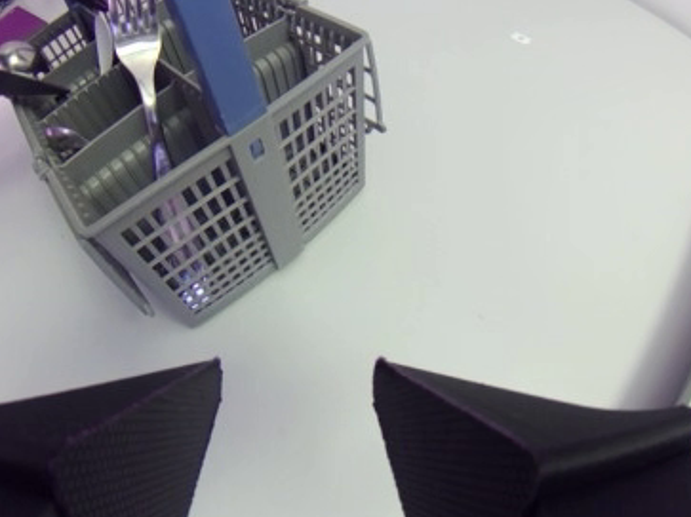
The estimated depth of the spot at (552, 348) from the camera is 22.6 cm.
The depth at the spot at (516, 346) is 22.9 cm.
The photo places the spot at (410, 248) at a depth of 26.1 cm.
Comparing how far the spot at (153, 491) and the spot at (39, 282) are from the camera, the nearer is the spot at (153, 491).
